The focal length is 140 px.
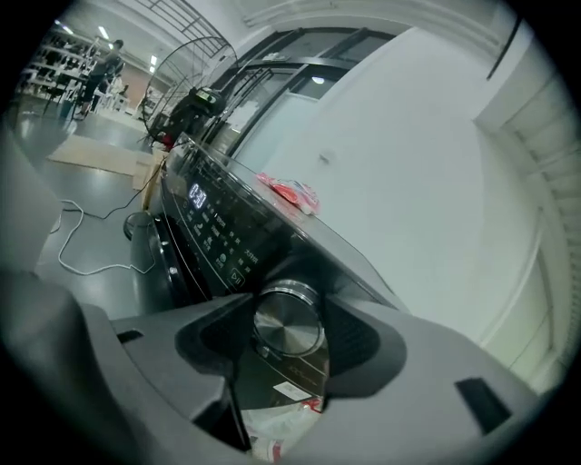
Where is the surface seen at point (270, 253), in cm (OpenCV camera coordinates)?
(-1.7, 1.9, 10.7)

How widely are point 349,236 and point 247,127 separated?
5.770ft

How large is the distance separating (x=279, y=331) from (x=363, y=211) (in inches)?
32.15

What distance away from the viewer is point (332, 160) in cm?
83.2

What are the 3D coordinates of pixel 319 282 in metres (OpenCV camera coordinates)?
(0.021, 0.039, 0.097)

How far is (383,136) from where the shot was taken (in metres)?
0.695

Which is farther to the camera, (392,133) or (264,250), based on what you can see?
(392,133)

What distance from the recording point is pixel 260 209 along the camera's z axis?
0.370 feet

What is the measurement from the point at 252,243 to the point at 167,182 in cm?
19.1

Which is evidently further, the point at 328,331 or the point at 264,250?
the point at 264,250

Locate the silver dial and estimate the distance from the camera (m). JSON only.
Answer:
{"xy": [289, 321], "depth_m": 0.089}

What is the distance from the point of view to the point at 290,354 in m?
0.087

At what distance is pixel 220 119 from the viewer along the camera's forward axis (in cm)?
169.7

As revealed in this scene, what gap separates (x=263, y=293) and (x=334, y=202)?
814 mm

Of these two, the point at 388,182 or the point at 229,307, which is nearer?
the point at 229,307

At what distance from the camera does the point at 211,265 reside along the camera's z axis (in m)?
0.120

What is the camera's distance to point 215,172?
0.430 feet

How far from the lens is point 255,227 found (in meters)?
0.112
